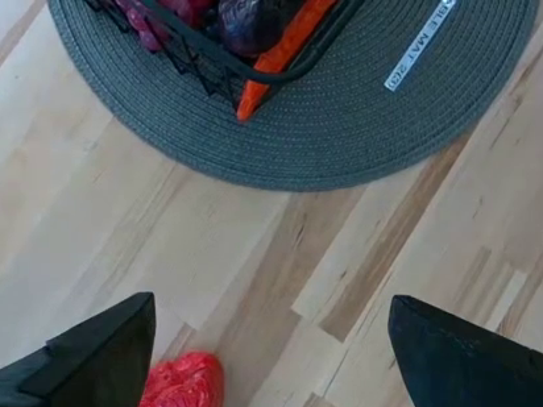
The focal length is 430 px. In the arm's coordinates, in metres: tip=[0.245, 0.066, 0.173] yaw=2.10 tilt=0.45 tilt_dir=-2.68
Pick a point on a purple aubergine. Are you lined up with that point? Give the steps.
Purple aubergine: pixel (261, 34)
Where the gripper would land: (250, 294)
Offset right in the picture ≈ 0.003 m
Offset up in the picture ≈ 0.141 m
Picture right, in the arm's axes = (cos(yaw), sin(yaw)) = (cos(2.10), sin(2.10)) = (-0.505, 0.863)
Picture up, in the arm's axes = (-sin(yaw), cos(yaw)) = (-0.863, -0.505)
Move = offset right × picture right + offset up × picture up = 0.003 × (-0.505, 0.863) + 0.141 × (-0.863, -0.505) = (-0.123, -0.069) m
Target = tip + move = (0.245, 0.066) + (-0.123, -0.069) = (0.122, -0.003) m
Distance to move = √((-0.123)² + (-0.069)²) = 0.141 m
Lined up (within 0.02 m)? 0.141 ≥ 0.02, so no
